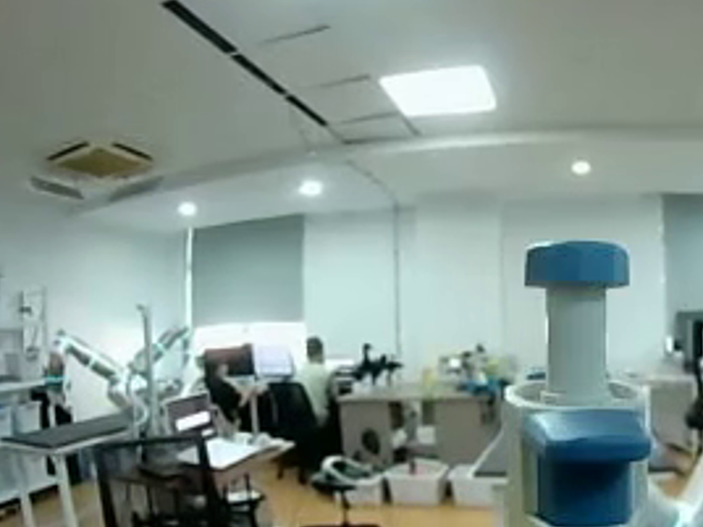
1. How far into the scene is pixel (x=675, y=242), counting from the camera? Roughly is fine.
475 centimeters
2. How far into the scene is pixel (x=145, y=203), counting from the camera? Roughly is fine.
528 centimeters
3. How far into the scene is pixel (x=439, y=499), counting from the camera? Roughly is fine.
362 centimeters
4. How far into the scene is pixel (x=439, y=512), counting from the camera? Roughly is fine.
343 centimeters
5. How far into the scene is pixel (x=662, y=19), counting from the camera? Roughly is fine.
215 centimeters
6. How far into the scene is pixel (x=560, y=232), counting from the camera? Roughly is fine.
510 centimeters
